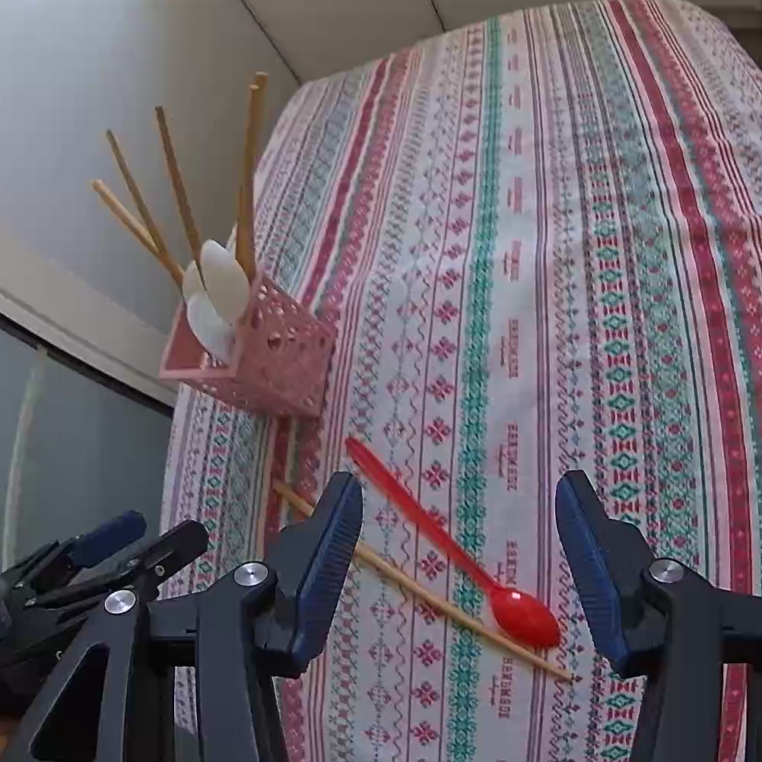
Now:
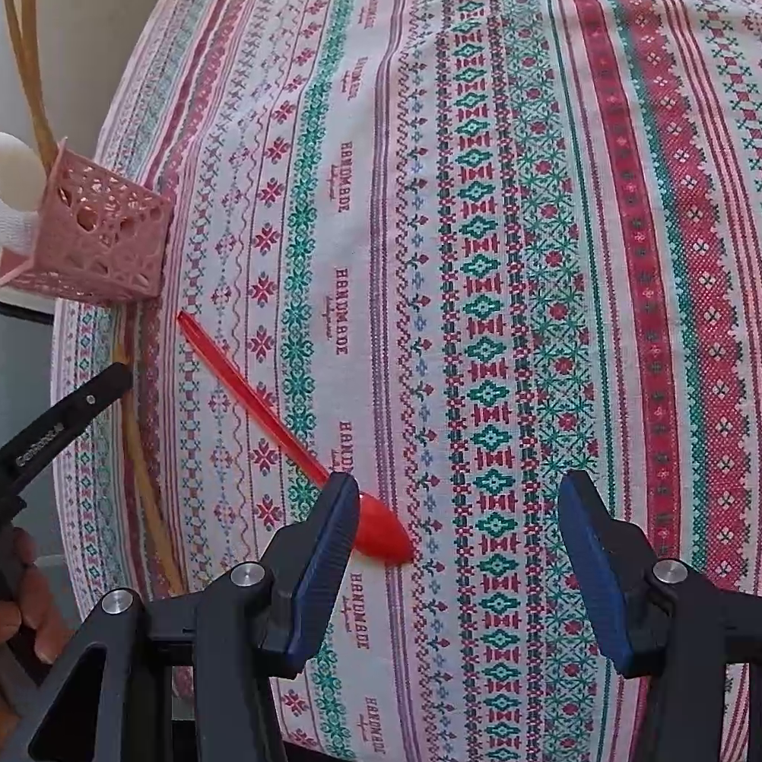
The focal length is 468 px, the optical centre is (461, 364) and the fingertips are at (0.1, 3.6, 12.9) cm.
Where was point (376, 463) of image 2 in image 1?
[537, 573]
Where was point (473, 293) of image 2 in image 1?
[617, 451]
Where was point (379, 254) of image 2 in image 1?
[544, 416]
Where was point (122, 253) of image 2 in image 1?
[297, 375]
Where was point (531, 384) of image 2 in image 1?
[656, 516]
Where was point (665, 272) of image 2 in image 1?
[746, 438]
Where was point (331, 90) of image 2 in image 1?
[494, 268]
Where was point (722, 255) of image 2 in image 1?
out of view
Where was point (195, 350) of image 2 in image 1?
[363, 472]
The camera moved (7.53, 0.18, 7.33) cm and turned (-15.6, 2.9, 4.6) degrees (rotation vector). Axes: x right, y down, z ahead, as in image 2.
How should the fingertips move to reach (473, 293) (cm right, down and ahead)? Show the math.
In image 1: (617, 451)
Lens distortion: too large to triangulate
Depth ~ 19.9 cm
Right of the camera = (x - centre x) * depth / focal length = (473 - 461) * 19.9 / 468 = 0.5 cm
Down from the camera = (y - centre y) * depth / focal length = (293 - 364) * 19.9 / 468 = -3.0 cm
From the fingertips = (right, down, depth) - fingertips = (0.5, -3.0, 19.9) - (0.1, 3.6, 12.9) = (0.4, -6.6, 7.0) cm
Would the fingertips close on that exact spot? no
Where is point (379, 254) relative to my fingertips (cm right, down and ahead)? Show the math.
In image 1: (544, 416)
Lens distortion: small
With the camera's turn undone = (544, 416) rotated by (15.6, -2.9, -4.6) degrees = (519, 282)
Disparity in x = 519 - 379 = 140 px
Pixels from centre = 519 - 461 = 58 px
Depth = (focal length * move right - pixels from centre * move ahead) / disparity = (468 * 7.53 - 58 * 7.33) / 140 = (3524.04 - 425.14) / 140 = 3098.9 / 140 = 22.1 cm
Right of the camera ~ -4.0 cm
Down from the camera ~ -5.4 cm
From the fingertips = (right, down, depth) - fingertips = (-4.0, -5.4, 22.1) - (0.1, 3.6, 12.9) = (-4.1, -9.0, 9.2) cm
Would the fingertips close on that exact spot? no
